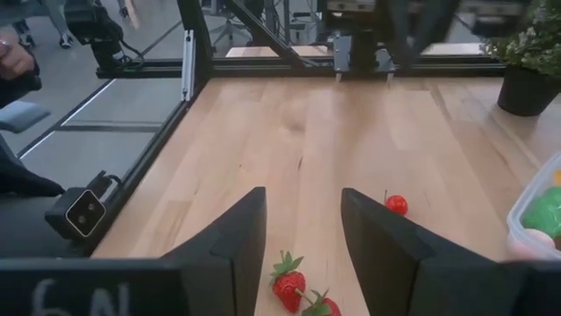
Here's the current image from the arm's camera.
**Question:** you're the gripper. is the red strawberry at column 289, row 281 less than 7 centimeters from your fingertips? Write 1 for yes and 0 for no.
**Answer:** 0

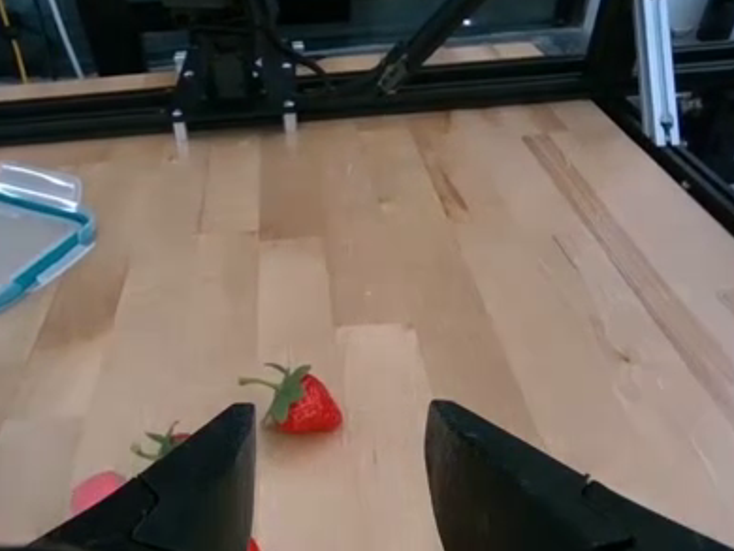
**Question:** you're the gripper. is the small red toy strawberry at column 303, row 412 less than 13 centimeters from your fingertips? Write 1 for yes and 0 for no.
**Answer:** 0

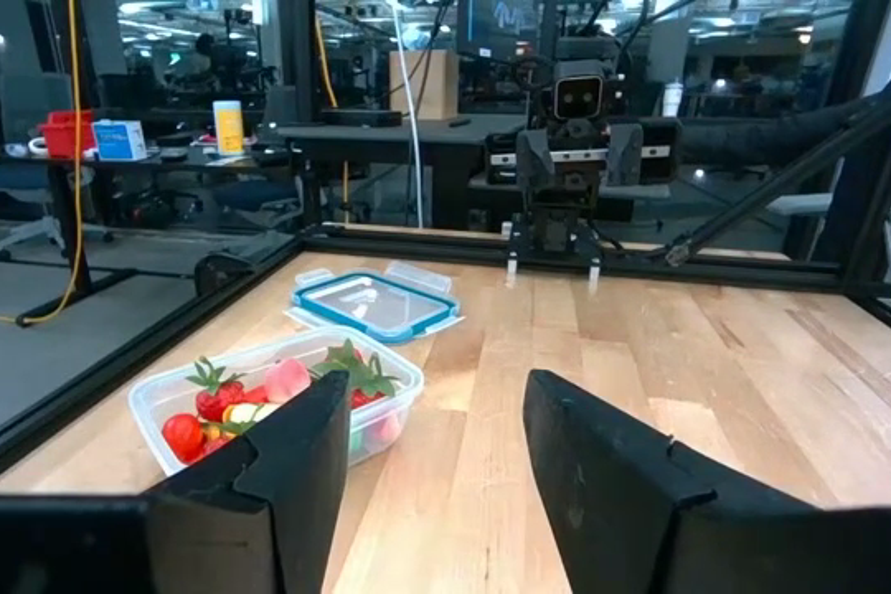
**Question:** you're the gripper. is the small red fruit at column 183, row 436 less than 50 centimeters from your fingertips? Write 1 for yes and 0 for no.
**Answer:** 1

